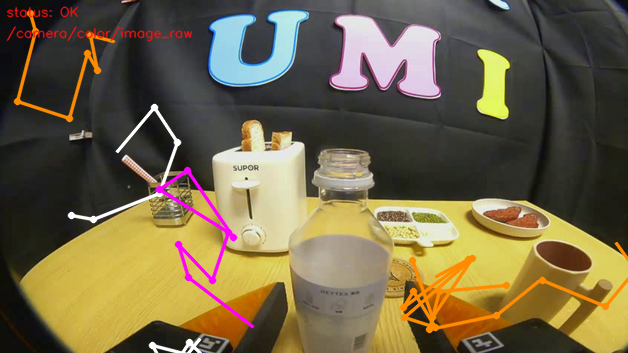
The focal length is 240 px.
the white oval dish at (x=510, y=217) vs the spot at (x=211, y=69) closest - the white oval dish at (x=510, y=217)
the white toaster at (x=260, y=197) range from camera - 30.8 cm
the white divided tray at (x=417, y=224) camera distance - 41.3 cm
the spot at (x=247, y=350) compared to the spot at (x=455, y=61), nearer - the spot at (x=247, y=350)
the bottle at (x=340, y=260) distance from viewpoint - 10.9 cm
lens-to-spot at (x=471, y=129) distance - 67.0 cm
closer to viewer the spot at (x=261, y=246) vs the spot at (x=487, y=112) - the spot at (x=261, y=246)
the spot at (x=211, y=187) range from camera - 69.8 cm
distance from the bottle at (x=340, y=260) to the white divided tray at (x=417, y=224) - 35.7 cm
